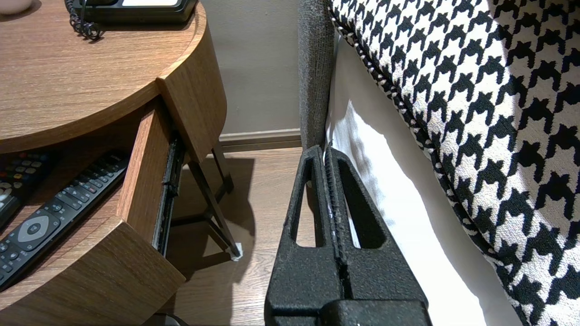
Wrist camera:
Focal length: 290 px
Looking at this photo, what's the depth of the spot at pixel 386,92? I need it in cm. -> ~29.9 cm.
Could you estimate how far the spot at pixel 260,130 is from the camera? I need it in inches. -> ~39.1 in.
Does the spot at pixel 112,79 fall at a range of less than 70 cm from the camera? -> Yep.
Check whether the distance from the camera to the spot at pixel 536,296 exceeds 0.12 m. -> Yep.
